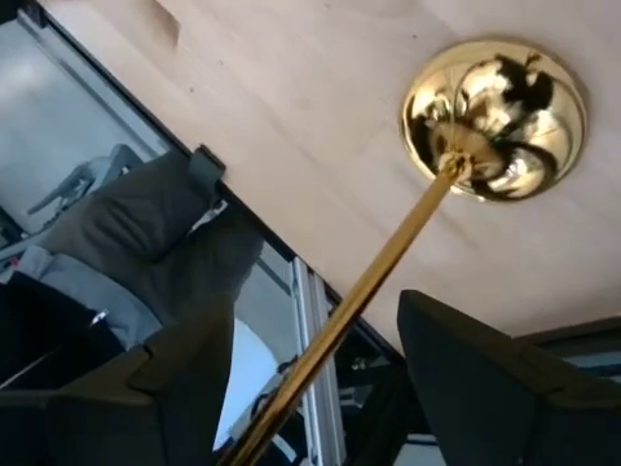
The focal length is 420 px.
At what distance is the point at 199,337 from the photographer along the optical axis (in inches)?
2.98

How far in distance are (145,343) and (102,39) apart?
0.28 meters

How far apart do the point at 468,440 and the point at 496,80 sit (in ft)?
0.40

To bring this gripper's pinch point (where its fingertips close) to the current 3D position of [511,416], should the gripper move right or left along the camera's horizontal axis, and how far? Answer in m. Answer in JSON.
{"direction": "right", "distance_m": 0.029}

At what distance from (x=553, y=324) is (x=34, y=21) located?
1.353ft

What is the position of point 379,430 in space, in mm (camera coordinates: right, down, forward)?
(45, 130, 279)

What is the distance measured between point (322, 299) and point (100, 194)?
25.42 inches

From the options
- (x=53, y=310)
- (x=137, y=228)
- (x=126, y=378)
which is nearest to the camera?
(x=126, y=378)

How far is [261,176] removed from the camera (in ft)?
0.91

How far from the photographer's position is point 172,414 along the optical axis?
0.202 feet

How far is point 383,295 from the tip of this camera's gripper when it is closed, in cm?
18.6

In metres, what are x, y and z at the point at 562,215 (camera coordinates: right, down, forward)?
(0.100, -0.007, 0.175)

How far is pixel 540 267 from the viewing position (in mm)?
198

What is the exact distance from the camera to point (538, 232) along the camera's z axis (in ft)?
0.61

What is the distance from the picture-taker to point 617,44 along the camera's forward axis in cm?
13.0

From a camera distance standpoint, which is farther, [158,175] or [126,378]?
[158,175]

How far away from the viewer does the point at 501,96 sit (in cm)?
15.2

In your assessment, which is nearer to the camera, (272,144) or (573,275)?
(573,275)

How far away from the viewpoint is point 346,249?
277 mm

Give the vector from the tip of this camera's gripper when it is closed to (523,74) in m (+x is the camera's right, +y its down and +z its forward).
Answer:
(0.069, -0.072, 0.036)

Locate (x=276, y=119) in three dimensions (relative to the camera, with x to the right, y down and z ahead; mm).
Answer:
(-20, -64, 236)

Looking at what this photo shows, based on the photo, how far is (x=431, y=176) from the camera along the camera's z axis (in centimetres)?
18.7

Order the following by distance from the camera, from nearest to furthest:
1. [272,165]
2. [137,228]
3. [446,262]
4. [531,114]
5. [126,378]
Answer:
[126,378] < [531,114] < [446,262] < [272,165] < [137,228]

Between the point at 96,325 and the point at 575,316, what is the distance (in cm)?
68.5

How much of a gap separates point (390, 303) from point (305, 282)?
0.06 m

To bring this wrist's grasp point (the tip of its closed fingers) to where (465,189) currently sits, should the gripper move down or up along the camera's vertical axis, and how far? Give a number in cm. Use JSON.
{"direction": "up", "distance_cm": 3.8}
